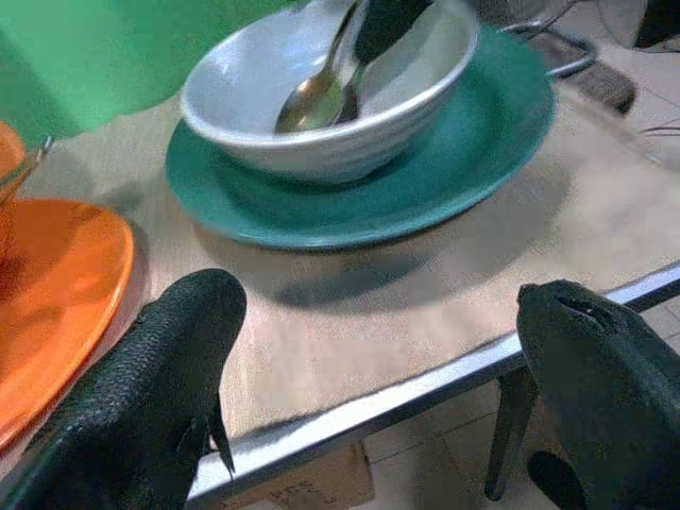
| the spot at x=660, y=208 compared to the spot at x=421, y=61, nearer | spot at x=660, y=208 |
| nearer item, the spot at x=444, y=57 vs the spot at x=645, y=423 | spot at x=645, y=423 |
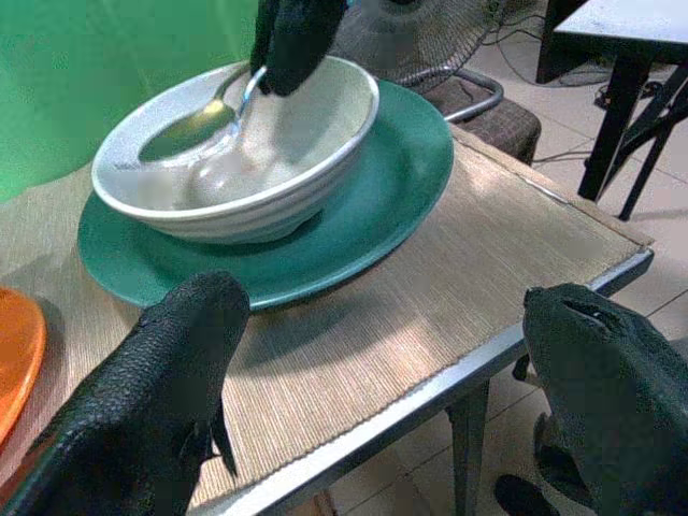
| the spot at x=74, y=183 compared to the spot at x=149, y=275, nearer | spot at x=149, y=275 |
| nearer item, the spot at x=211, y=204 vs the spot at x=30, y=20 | spot at x=211, y=204 |
